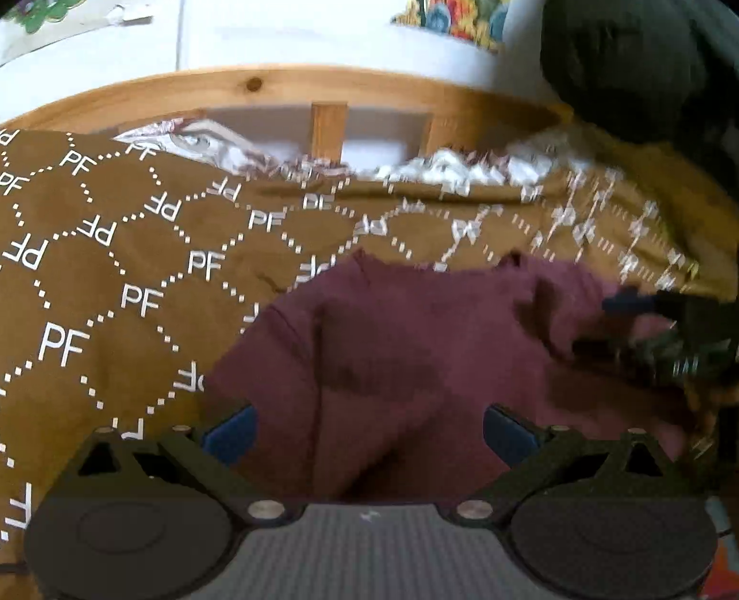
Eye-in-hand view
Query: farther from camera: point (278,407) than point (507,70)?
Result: Nope
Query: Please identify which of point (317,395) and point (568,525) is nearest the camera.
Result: Point (568,525)
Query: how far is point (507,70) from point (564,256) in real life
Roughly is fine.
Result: Approx. 436 mm
